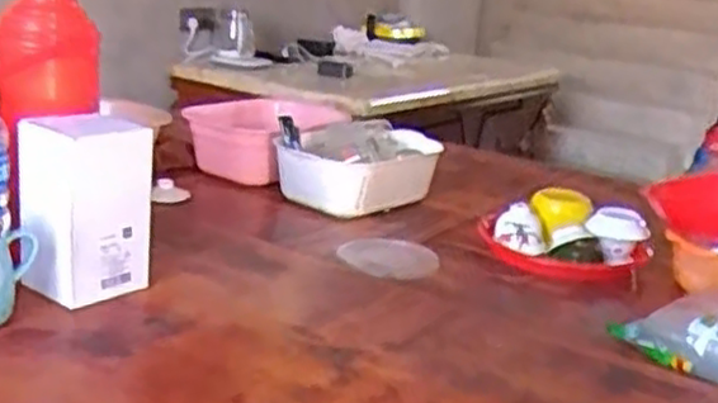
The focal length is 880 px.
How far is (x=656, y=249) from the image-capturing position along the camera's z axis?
1332 millimetres

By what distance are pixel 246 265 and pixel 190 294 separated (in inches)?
5.90

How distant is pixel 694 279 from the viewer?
121.8cm

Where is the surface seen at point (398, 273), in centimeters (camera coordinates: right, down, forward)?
(5.7, 10.2, 127.1)

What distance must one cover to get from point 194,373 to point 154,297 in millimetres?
213

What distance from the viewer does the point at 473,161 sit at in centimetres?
183.3

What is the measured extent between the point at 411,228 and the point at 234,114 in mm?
479

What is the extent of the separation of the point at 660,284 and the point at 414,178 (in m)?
0.436

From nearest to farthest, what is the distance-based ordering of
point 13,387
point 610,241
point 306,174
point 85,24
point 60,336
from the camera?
point 13,387 → point 60,336 → point 85,24 → point 610,241 → point 306,174

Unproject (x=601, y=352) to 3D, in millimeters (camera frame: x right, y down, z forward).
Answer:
(274, 171, 1008)

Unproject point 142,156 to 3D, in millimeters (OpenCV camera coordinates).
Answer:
(-245, -51, 995)

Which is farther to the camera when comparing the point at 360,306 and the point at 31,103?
the point at 31,103

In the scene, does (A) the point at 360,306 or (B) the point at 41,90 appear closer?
(A) the point at 360,306

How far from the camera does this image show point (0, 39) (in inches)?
44.27

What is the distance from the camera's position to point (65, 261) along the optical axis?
1.039 meters

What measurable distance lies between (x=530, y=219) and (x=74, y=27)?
717mm

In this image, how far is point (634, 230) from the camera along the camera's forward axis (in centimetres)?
136.0

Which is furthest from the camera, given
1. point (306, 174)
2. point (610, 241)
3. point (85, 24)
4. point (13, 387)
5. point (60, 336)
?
point (306, 174)

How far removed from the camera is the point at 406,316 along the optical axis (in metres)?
1.048

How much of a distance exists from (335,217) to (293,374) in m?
0.595

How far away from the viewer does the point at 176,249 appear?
1.228 metres

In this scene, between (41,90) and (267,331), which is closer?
(267,331)

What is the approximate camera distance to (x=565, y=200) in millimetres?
1419
